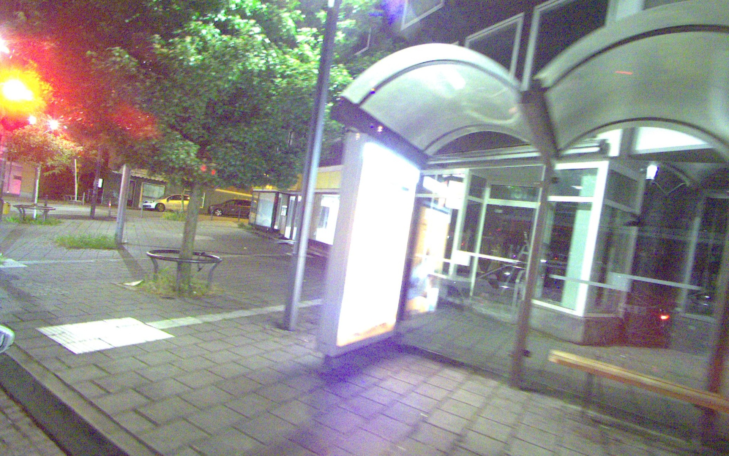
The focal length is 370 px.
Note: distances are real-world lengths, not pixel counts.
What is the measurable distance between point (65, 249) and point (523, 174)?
10.8m

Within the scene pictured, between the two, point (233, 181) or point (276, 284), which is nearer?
point (233, 181)

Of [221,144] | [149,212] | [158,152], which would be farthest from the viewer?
[149,212]

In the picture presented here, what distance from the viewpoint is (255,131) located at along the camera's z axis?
5.87 metres

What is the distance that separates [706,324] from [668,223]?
173 centimetres

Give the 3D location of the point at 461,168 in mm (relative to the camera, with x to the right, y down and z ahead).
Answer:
(2274, -1583, 8911)

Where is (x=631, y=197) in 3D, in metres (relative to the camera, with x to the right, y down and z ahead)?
(4.96, -0.73, 7.00)

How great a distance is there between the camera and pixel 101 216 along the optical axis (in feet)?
65.0

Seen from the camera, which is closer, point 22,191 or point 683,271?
point 683,271

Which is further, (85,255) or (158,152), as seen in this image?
(85,255)

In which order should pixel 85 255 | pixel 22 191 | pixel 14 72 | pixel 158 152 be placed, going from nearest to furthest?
pixel 158 152
pixel 14 72
pixel 85 255
pixel 22 191

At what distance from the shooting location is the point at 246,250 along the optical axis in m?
13.2

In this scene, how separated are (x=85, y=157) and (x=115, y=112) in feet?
93.8

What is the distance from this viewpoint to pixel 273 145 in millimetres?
6925

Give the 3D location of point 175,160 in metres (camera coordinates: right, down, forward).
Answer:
(-2.66, -1.05, 5.21)

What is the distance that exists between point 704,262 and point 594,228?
3891 millimetres

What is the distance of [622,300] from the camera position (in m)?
6.91

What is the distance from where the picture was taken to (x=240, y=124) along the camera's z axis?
583cm

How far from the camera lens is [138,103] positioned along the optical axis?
4765 mm

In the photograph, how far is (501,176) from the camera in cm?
888

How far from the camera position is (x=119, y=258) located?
8.94 metres

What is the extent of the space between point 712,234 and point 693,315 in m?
2.64

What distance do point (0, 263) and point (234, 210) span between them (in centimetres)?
2542
